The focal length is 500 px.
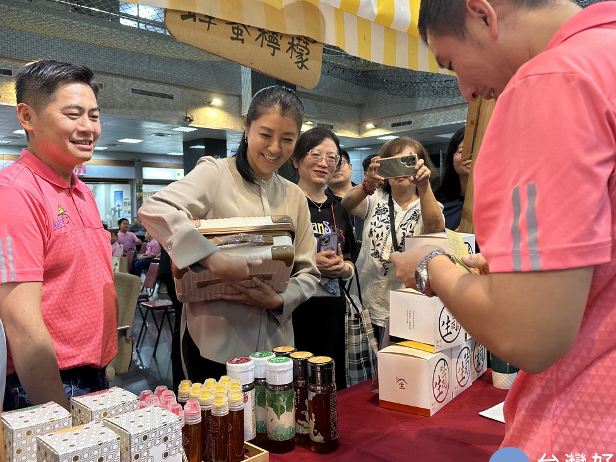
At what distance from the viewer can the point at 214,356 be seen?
5.31ft

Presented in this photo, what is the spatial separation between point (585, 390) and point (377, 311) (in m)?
2.04

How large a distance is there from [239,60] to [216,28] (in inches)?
4.7

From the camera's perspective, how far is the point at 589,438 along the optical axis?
26.3 inches

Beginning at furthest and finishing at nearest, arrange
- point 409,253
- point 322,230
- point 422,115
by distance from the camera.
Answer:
1. point 422,115
2. point 322,230
3. point 409,253

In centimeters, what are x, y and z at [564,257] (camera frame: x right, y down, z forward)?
(30, 3, 60)

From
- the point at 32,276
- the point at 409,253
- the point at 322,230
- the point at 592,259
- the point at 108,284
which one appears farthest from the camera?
the point at 322,230

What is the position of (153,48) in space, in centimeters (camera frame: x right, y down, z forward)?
(-250, -295, 808)

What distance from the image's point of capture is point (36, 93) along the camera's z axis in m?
1.45

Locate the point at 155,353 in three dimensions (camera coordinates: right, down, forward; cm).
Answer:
(-158, 127, 524)

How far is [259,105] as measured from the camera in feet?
5.65

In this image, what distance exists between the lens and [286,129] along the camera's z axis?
1.72 meters

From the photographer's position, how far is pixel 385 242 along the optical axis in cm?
265

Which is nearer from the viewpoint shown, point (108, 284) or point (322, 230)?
point (108, 284)

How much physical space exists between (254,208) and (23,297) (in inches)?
29.9

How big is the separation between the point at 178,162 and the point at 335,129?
271 inches

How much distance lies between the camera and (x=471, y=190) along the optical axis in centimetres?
194

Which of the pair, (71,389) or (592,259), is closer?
(592,259)

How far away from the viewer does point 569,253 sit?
60cm

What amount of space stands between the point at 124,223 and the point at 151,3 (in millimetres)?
10227

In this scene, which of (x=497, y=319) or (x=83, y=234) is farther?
(x=83, y=234)

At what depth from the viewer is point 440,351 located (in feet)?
5.32

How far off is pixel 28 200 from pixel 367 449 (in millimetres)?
1074
